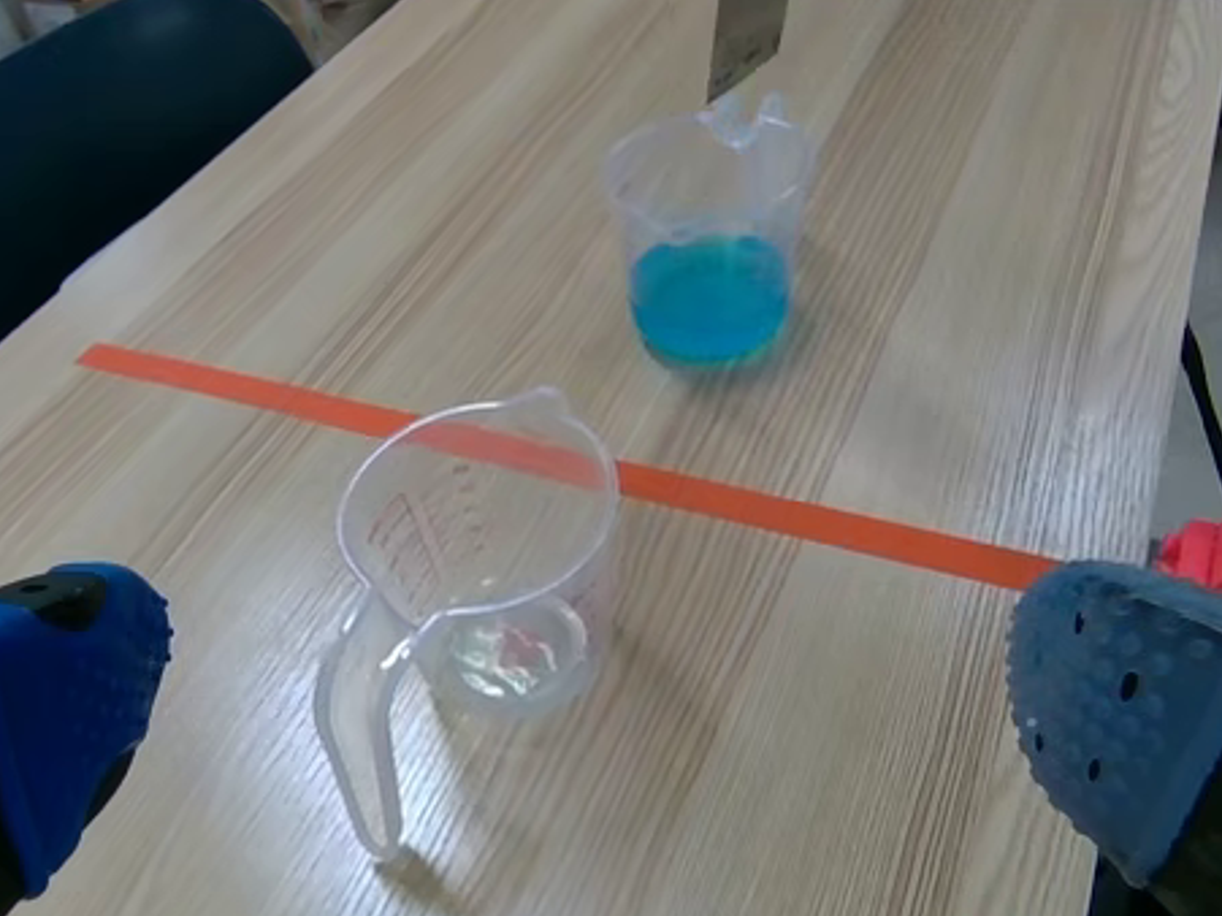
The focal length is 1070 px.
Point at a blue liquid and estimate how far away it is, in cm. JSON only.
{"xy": [708, 299], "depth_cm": 48.1}
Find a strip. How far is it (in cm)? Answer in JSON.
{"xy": [860, 532], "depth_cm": 42.7}
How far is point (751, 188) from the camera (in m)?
0.511
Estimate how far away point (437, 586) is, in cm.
42.1
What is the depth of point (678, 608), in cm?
41.7
